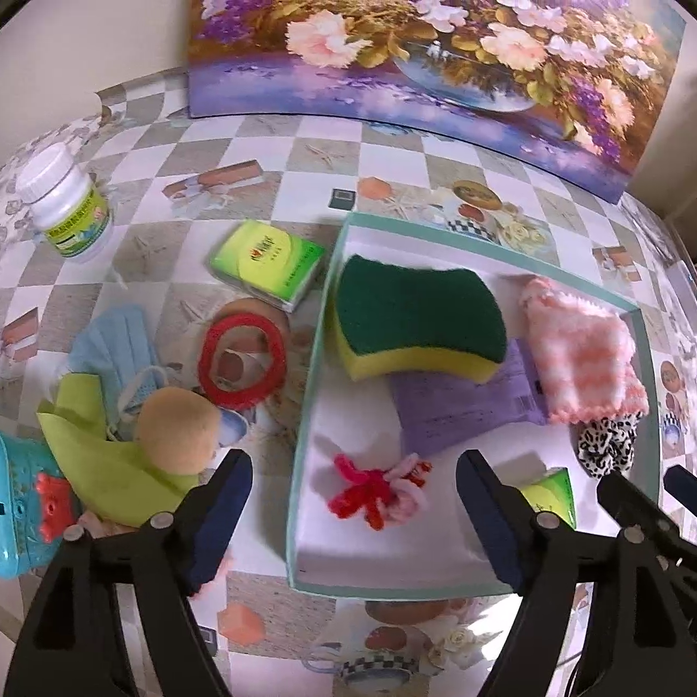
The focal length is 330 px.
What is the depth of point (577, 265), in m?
0.267
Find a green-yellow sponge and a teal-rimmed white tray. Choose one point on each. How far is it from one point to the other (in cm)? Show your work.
Green-yellow sponge: at (418, 317), depth ≈ 17.4 cm
Teal-rimmed white tray: at (350, 413), depth ≈ 19.5 cm
Difference in the image plane ≈ 6.6 cm
Depth difference = 19.5 - 17.4 = 2.1 cm
Straight-line distance = √(difference in the image plane² + depth difference²) = √(6.6² + 2.1²) = 6.9 cm
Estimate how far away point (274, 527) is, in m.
0.172
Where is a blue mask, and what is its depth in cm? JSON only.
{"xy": [112, 354], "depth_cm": 17.0}
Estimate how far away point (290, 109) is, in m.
0.281
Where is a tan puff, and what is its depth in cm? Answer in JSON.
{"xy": [177, 424], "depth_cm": 16.1}
